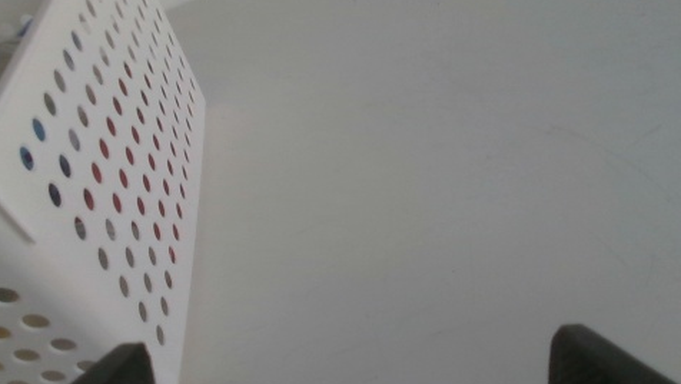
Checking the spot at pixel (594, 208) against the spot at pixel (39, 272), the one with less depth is the spot at pixel (39, 272).
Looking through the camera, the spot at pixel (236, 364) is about 26.1 centimeters away.
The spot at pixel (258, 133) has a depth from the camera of 38.8 centimeters.
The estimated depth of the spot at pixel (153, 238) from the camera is 28.3 centimeters.
